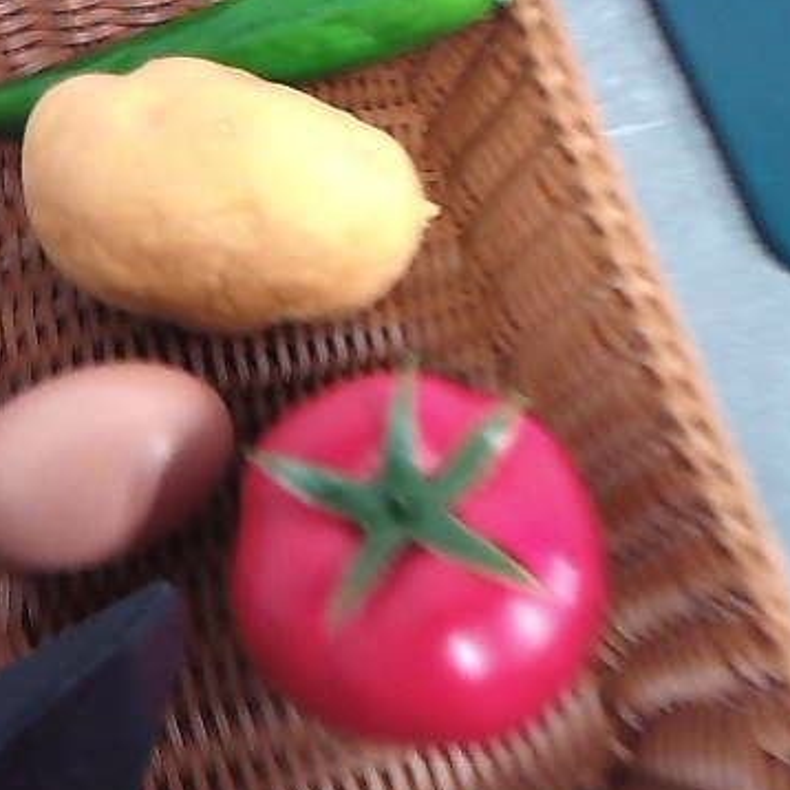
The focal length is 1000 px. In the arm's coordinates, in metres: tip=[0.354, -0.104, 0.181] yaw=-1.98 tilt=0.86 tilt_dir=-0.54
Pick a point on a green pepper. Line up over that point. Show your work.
Green pepper: at (257, 29)
Spot straight below the gripper: (483, 711)
Error right in the picture: about -0.066 m
Error up in the picture: about 0.182 m
Picture right, in the arm's axes = (cos(yaw), sin(yaw)) = (cos(-1.98), sin(-1.98)) = (-0.398, -0.917)
Picture up, in the arm's axes = (-sin(yaw), cos(yaw)) = (0.917, -0.398)
Move = error right * picture right + error up * picture up = -0.066 * (-0.398, -0.917) + 0.182 * (0.917, -0.398) = (0.193, -0.012) m
Target = tip + move = (0.354, -0.104) + (0.193, -0.012) = (0.547, -0.116) m
Distance to move = sqrt(0.193^2 + (-0.012)^2) = 0.193 m
Already lined up (within 0.02 m)? 0.193 >= 0.02, so no
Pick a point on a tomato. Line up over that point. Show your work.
Tomato: at (420, 557)
Spot straight below the gripper: (483, 711)
Error right in the picture: about -0.014 m
Error up in the picture: about 0.027 m
Picture right, in the arm's axes = (cos(yaw), sin(yaw)) = (cos(-1.98), sin(-1.98)) = (-0.398, -0.917)
Picture up, in the arm's axes = (-sin(yaw), cos(yaw)) = (0.917, -0.398)
Move = error right * picture right + error up * picture up = -0.014 * (-0.398, -0.917) + 0.027 * (0.917, -0.398) = (0.030, 0.002) m
Target = tip + move = (0.354, -0.104) + (0.030, 0.002) = (0.384, -0.102) m
Distance to move = sqrt(0.030^2 + 0.002^2) = 0.030 m
Already lined up (within 0.02 m)? 0.030 >= 0.02, so no
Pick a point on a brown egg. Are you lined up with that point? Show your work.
Brown egg: at (89, 462)
Spot straight below the gripper: (483, 711)
Error right in the picture: about -0.087 m
Error up in the picture: about 0.055 m
Picture right, in the arm's axes = (cos(yaw), sin(yaw)) = (cos(-1.98), sin(-1.98)) = (-0.398, -0.917)
Picture up, in the arm's axes = (-sin(yaw), cos(yaw)) = (0.917, -0.398)
Move = error right * picture right + error up * picture up = -0.087 * (-0.398, -0.917) + 0.055 * (0.917, -0.398) = (0.085, 0.058) m
Target = tip + move = (0.354, -0.104) + (0.085, 0.058) = (0.439, -0.046) m
Distance to move = sqrt(0.085^2 + 0.058^2) = 0.103 m
Lined up (within 0.02 m)? 0.103 >= 0.02, so no
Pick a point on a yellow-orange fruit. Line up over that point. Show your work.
Yellow-orange fruit: at (215, 193)
Spot straight below the gripper: (483, 711)
Error right in the picture: about -0.065 m
Error up in the picture: about 0.112 m
Picture right, in the arm's axes = (cos(yaw), sin(yaw)) = (cos(-1.98), sin(-1.98)) = (-0.398, -0.917)
Picture up, in the arm's axes = (-sin(yaw), cos(yaw)) = (0.917, -0.398)
Move = error right * picture right + error up * picture up = -0.065 * (-0.398, -0.917) + 0.112 * (0.917, -0.398) = (0.129, 0.015) m
Target = tip + move = (0.354, -0.104) + (0.129, 0.015) = (0.483, -0.089) m
Distance to move = sqrt(0.129^2 + 0.015^2) = 0.130 m
Already lined up (within 0.02 m)? 0.130 >= 0.02, so no
